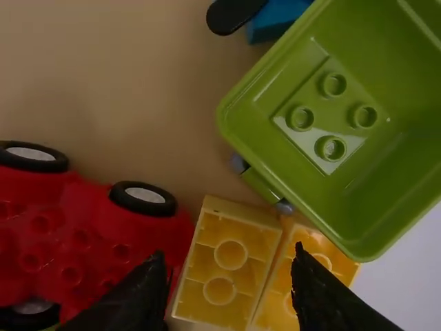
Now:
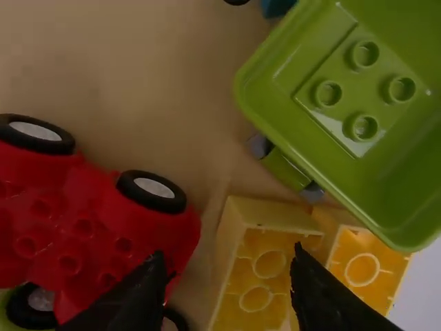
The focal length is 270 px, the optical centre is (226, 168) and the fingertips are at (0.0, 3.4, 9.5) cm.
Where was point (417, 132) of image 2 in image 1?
[378, 155]
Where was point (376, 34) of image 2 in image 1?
[345, 66]
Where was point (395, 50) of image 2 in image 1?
[361, 82]
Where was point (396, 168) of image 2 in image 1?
[360, 186]
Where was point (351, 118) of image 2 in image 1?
[322, 140]
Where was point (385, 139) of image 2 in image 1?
[351, 160]
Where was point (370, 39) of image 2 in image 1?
[339, 72]
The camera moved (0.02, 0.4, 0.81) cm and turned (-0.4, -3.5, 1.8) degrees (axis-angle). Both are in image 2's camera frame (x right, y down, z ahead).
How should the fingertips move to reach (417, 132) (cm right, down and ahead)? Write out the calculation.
Same point in image 1: (378, 155)
Lens distortion: small
Corrected for the turn = (378, 155) rotated by (0.4, 3.5, -1.8) degrees = (400, 147)
Parallax in x = 400 - 417 = -17 px
Pixels from centre = 400 - 226 = 174 px
Depth = (focal length · move right - pixels from centre · move ahead) / parallax = (270 · 0.02 - 174 · 0.81) / (-17) = (5.4 - 140.94) / (-17) = -135.54 / (-17) = 8.0 cm
Right of the camera = (x - centre x) · depth / focal length = (417 - 226) · 8.0 / 270 = 5.7 cm
Down from the camera = (y - centre y) · depth / focal length = (132 - 168) · 8.0 / 270 = -1.1 cm
From the fingertips = (right, down, depth) - fingertips = (5.7, -1.1, 8.0) - (0.0, 3.4, 9.5) = (5.7, -4.5, -1.5) cm
Between the fingers? no
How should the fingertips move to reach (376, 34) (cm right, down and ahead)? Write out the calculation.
Same point in image 1: (345, 66)
Lens distortion: small
Corrected for the turn = (345, 66) rotated by (0.4, 3.5, -1.8) degrees = (362, 57)
Parallax in y = 57 - 34 = 23 px
Pixels from centre = 57 - 168 = -111 px
Depth = (focal length · move down - pixels from centre · move ahead) / parallax = (270 · 0.4 - (-111) · 0.81) / 23 = (108 - (-89.91)) / 23 = 197.91 / 23 = 8.6 cm
Right of the camera = (x - centre x) · depth / focal length = (376 - 226) · 8.6 / 270 = 4.8 cm
Down from the camera = (y - centre y) · depth / focal length = (34 - 168) · 8.6 / 270 = -4.3 cm
From the fingertips = (right, down, depth) - fingertips = (4.8, -4.3, 8.6) - (0.0, 3.4, 9.5) = (4.8, -7.7, -0.9) cm
Between the fingers? no
